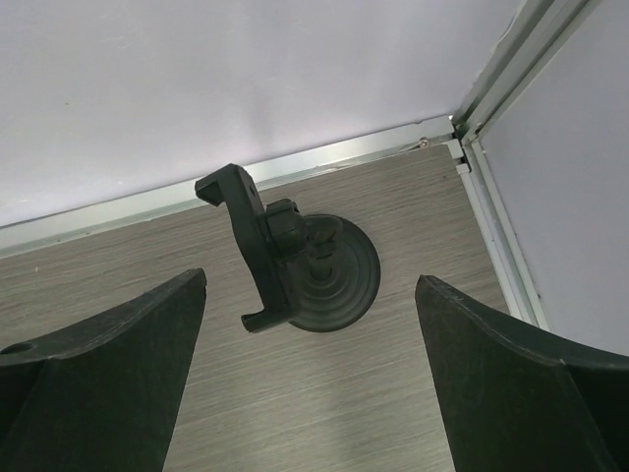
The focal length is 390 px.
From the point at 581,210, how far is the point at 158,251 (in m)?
0.380

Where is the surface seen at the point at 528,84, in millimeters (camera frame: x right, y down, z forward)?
(185, -132, 333)

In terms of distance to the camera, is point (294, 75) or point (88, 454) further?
point (294, 75)

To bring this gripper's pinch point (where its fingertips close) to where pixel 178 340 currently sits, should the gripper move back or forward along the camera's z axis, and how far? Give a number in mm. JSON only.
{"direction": "back", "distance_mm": 29}

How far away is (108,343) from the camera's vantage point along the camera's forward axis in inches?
3.20

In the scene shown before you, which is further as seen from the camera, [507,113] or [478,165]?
[478,165]

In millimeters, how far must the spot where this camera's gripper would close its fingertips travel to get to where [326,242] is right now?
66

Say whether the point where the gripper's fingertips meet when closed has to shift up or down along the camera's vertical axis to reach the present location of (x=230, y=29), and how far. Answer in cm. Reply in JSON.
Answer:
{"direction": "up", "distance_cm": 14.3}

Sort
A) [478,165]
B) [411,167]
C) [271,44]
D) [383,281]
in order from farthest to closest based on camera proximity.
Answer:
[478,165]
[411,167]
[383,281]
[271,44]

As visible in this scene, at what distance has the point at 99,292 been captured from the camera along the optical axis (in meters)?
0.371

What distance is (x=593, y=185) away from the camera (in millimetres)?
293

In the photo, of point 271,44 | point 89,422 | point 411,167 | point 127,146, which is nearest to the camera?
point 89,422

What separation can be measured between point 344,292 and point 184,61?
0.224 meters

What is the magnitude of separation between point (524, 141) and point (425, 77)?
0.372 ft

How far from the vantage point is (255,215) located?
0.170m

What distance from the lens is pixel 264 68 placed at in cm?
27.5

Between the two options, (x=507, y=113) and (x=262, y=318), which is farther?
(x=507, y=113)

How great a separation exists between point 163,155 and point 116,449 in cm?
31.2

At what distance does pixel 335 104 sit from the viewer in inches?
13.74

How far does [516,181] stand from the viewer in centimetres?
38.8

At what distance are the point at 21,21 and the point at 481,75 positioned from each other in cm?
34.9

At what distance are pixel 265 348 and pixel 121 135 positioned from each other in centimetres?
22.2

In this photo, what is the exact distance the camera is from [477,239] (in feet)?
1.236

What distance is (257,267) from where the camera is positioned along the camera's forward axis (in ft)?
0.543

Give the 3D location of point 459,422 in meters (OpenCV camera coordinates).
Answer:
(0.039, 0.050, 0.103)

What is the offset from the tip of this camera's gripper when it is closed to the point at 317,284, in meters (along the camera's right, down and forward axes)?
(0.005, 0.027, 0.203)

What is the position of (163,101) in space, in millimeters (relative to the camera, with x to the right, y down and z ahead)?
(-112, -98, 281)
